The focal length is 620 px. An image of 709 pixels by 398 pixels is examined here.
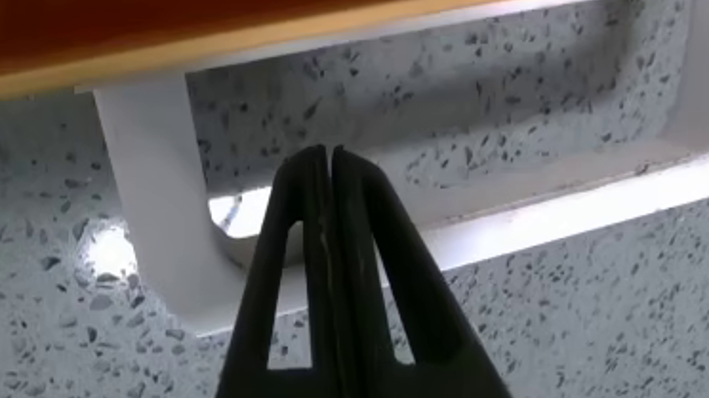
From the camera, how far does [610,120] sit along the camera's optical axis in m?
0.188

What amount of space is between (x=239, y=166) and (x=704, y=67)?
10.6 centimetres

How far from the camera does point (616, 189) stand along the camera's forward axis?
0.449 feet

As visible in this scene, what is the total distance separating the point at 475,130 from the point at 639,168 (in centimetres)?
4.3

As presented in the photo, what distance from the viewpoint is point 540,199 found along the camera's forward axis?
132 mm

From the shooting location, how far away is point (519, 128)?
17.6 cm

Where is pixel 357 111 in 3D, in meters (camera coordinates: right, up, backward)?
(0.000, 0.022, -0.155)

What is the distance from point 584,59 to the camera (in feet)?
0.580

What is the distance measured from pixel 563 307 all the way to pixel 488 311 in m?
0.028

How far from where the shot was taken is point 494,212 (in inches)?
5.06

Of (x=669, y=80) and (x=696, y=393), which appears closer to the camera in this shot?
(x=669, y=80)

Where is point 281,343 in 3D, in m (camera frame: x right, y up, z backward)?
(-0.021, -0.040, -0.170)

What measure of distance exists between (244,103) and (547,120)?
87 mm

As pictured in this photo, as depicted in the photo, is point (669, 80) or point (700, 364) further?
point (700, 364)

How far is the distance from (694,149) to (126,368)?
0.473 feet

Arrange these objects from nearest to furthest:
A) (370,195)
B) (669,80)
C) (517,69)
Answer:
(370,195)
(517,69)
(669,80)

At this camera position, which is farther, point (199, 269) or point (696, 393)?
point (696, 393)

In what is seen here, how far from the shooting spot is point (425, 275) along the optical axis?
8.9 cm

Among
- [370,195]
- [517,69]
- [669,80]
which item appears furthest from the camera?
[669,80]

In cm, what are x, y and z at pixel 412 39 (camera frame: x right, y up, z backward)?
(1.4, 3.9, -15.4)

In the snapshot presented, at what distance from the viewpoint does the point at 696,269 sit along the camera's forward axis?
0.739ft

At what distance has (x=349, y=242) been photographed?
0.304 ft

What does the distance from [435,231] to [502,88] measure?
0.199 ft
